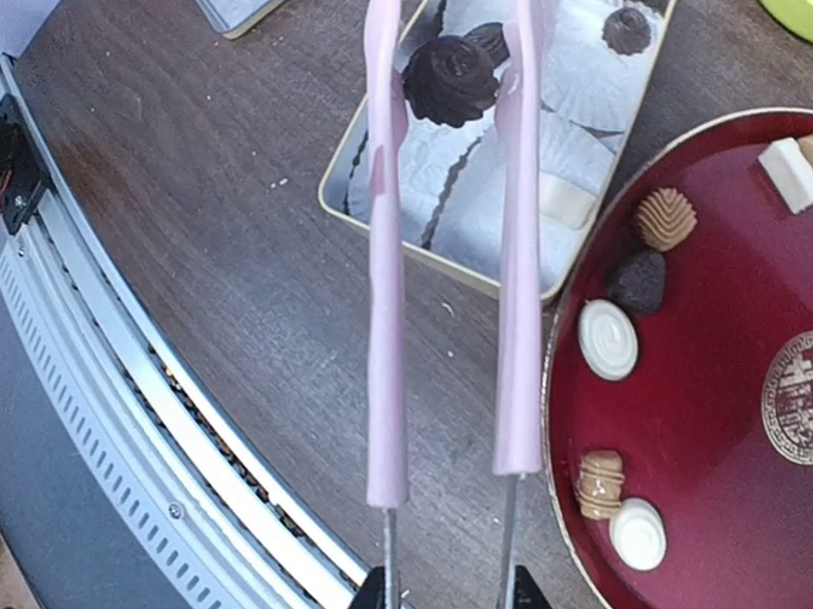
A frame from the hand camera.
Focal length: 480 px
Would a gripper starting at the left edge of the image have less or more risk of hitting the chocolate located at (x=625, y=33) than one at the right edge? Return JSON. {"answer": "less"}
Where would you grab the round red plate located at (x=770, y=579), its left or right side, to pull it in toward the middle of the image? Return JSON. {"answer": "left"}
